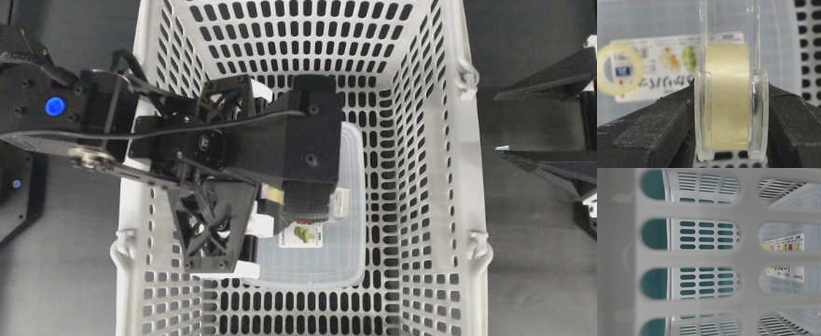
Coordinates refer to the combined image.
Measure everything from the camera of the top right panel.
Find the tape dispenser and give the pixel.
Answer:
[729, 84]

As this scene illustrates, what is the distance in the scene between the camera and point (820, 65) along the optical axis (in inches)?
16.79

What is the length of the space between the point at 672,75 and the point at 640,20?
53 mm

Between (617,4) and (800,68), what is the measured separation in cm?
16.5

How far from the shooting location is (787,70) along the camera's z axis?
34.7cm

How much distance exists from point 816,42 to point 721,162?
16.2 cm

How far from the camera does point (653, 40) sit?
0.35 m

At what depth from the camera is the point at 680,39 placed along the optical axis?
346 millimetres

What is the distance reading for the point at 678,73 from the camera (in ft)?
1.14

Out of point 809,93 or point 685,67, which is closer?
point 685,67

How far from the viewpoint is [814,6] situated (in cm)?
41.8

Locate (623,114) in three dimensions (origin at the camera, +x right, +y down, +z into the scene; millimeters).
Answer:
(-72, 26, 352)

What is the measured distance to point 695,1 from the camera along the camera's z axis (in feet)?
1.14

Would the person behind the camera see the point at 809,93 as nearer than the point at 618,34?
No

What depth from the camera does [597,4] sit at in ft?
1.14

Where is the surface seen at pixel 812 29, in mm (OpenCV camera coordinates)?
(110, -58, 424)
